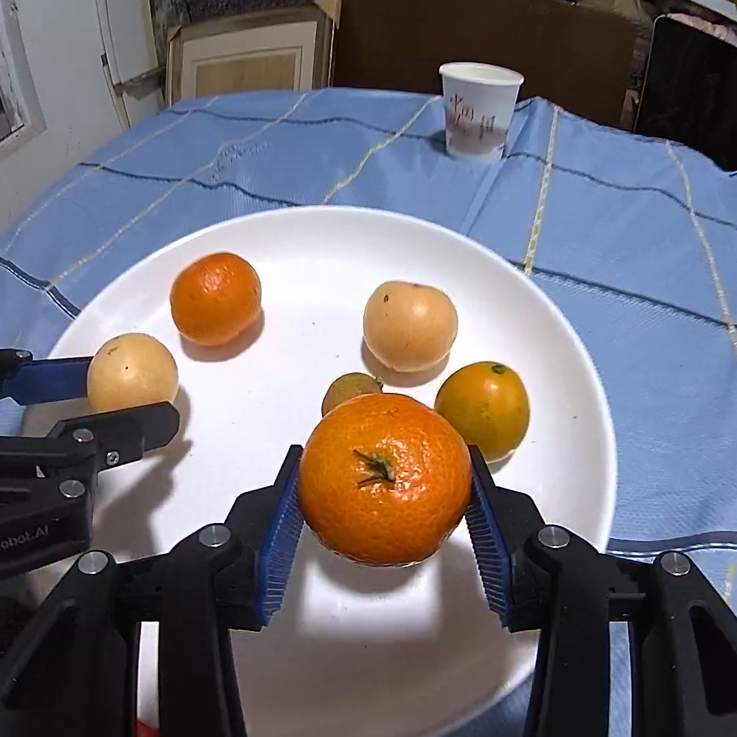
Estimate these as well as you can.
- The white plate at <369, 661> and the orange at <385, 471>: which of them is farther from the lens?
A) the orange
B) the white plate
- B)
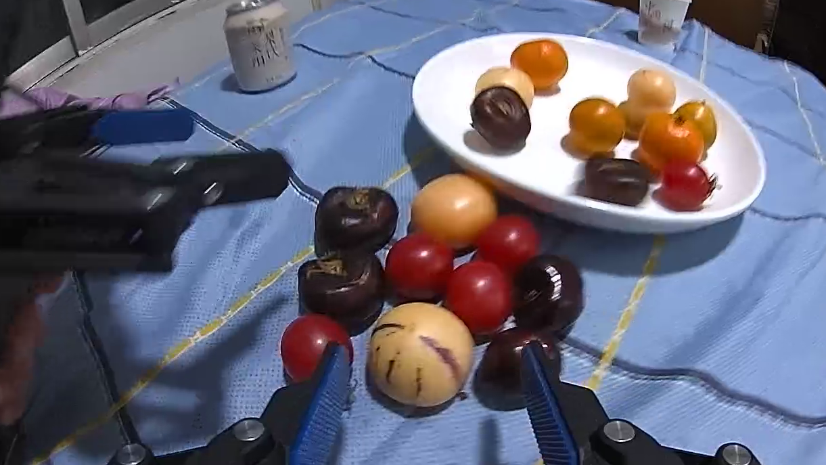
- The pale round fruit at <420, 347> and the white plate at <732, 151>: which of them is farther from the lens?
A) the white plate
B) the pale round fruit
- A)
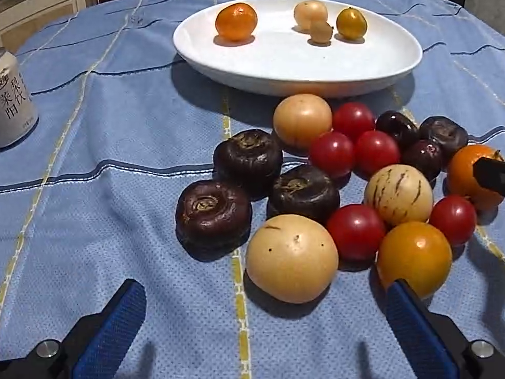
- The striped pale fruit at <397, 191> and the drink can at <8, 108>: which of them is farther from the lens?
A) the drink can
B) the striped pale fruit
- A)
